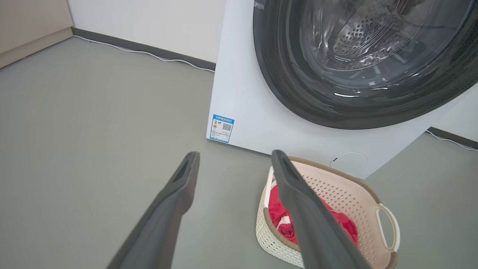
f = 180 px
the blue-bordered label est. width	6.7 cm.
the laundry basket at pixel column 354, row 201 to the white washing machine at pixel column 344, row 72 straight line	33.4 cm.
